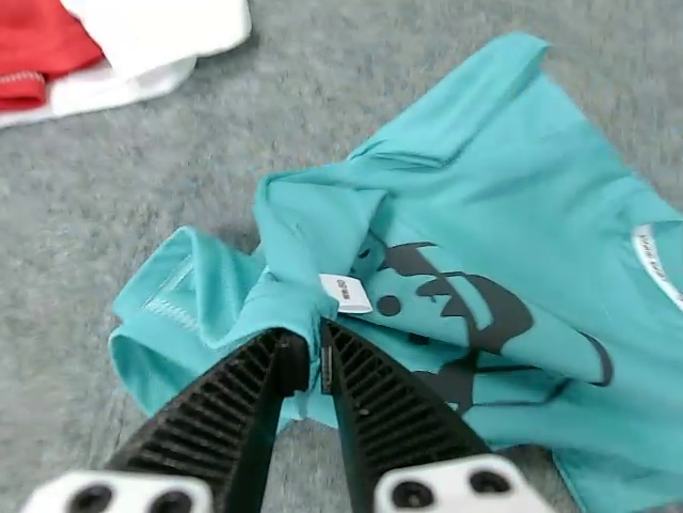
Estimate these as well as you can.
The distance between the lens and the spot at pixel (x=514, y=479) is 7.5 centimetres.
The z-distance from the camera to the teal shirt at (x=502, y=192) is 23.2 centimetres.
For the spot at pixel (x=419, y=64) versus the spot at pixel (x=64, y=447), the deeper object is the spot at pixel (x=419, y=64).
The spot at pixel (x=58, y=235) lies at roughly 24.7 centimetres from the camera.
